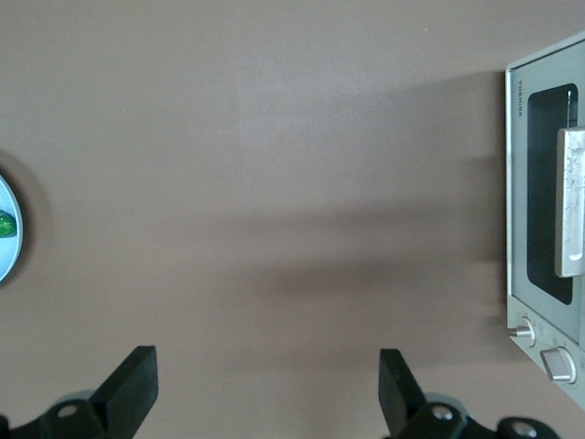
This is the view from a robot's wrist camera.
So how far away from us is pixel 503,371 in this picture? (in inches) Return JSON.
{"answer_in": 22.2}

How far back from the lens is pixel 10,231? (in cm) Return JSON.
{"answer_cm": 54.6}

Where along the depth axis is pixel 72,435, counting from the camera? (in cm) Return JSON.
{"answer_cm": 8.5}

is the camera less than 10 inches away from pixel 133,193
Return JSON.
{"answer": false}

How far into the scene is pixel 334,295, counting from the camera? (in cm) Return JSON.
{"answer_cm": 55.7}

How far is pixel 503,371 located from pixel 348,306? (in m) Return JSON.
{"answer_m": 0.257}

